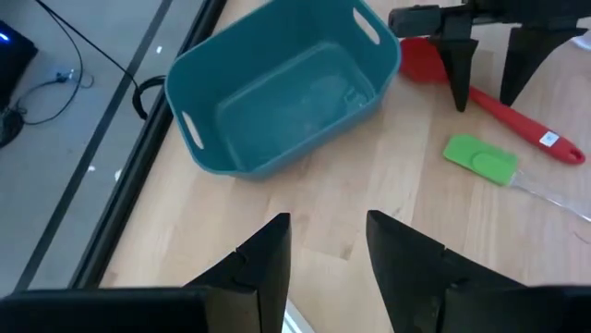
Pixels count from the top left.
Checking the surface at (363, 129) against the surface at (61, 141), the farther from the camera turns out to be the surface at (61, 141).
The range from the camera to the surface at (128, 103) is 61.2 inches.
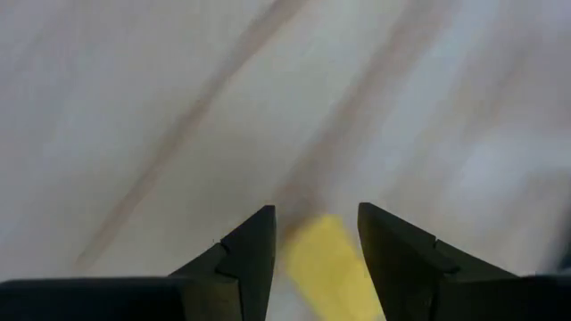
Checking the surface at (415, 62) against the surface at (66, 244), the farther from the camera turns out to be the surface at (415, 62).
The range from the camera to the surface at (332, 240) is 5.0 inches.
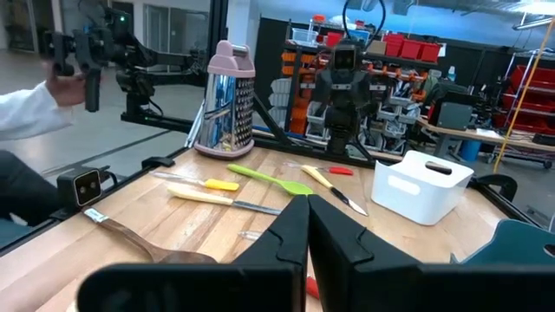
Checking the surface at (447, 96) against the surface at (29, 279), the farther from the camera turns out to be the surface at (447, 96).
The range from the camera to the surface at (509, 102) is 139.9 inches.
